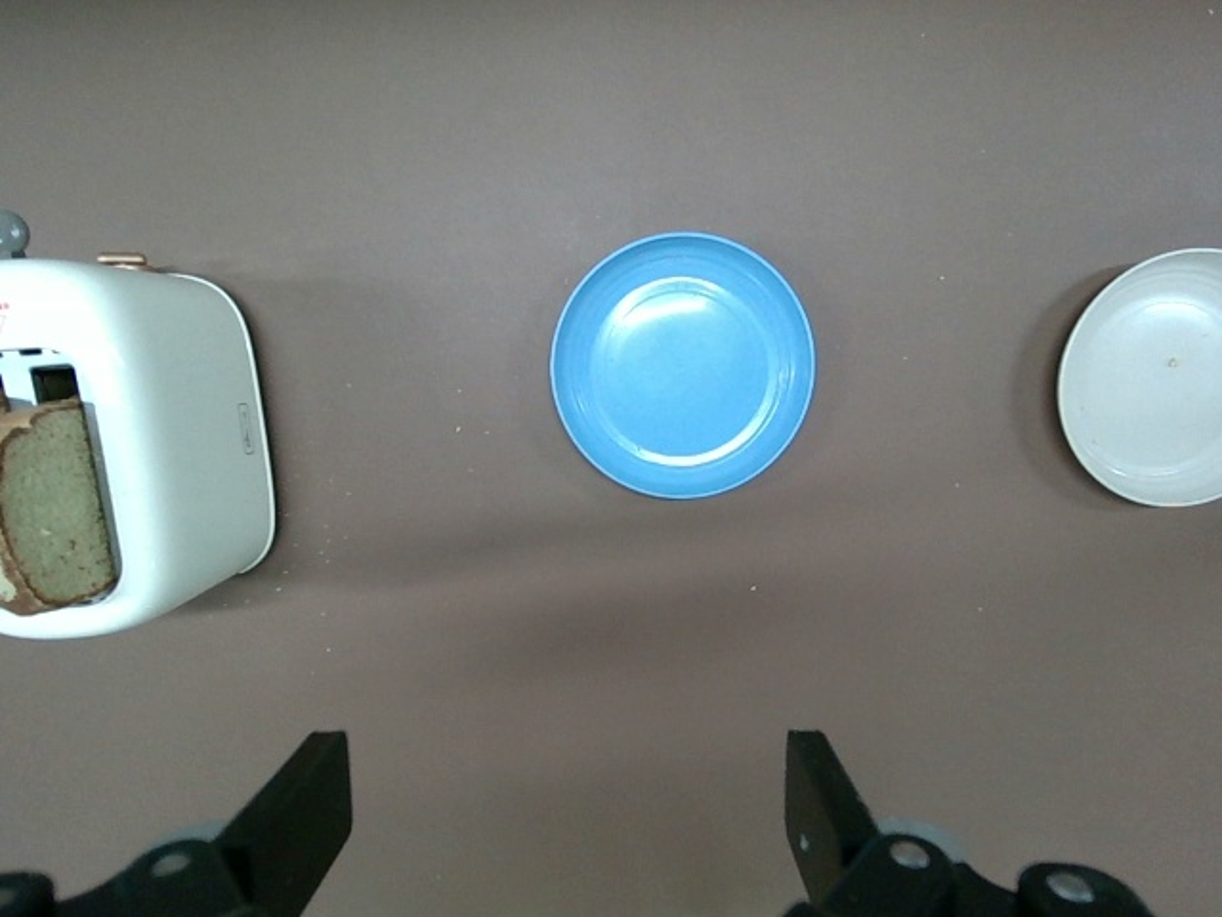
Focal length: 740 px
estimated 3D distance, the bread slice at pixel (58, 558) to the toaster at pixel (149, 344): 131mm
width of the blue plate at pixel (684, 342): 198mm
nearest pick (the blue plate at pixel (684, 342), the toaster at pixel (149, 344)): the toaster
